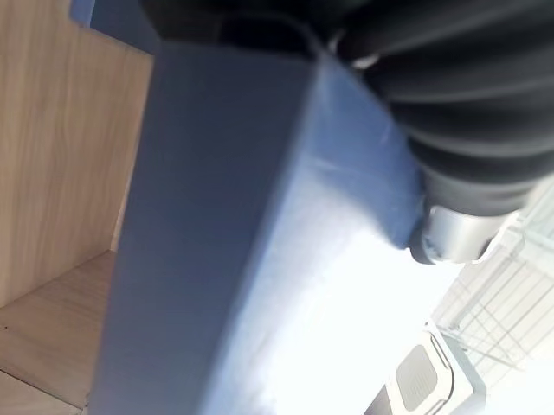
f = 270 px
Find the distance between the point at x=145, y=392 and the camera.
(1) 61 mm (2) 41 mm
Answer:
(1) 61 mm
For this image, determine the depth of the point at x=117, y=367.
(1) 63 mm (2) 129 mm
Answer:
(1) 63 mm
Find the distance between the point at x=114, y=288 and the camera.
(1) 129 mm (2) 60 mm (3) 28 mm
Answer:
(2) 60 mm
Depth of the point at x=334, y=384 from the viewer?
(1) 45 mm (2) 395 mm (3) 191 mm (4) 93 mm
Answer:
(4) 93 mm
